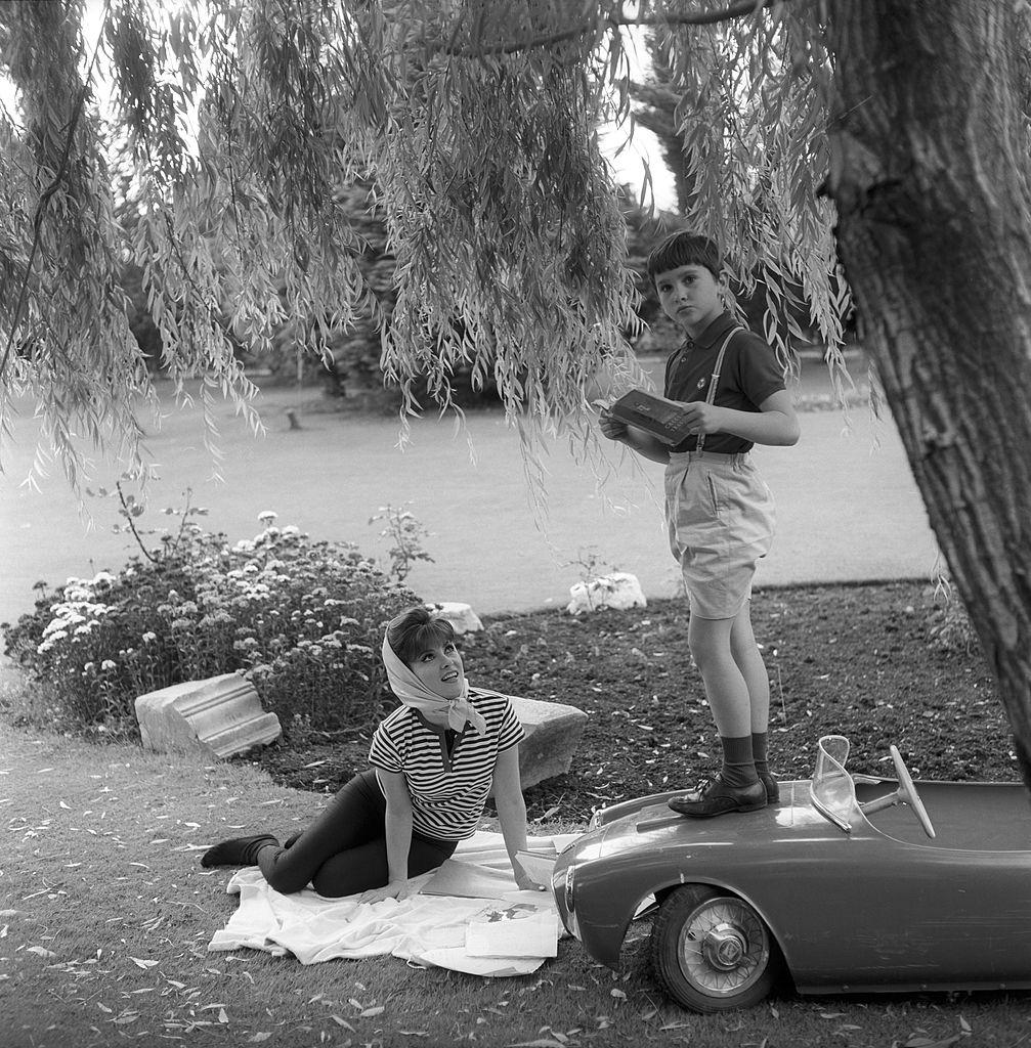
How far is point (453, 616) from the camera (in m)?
7.602
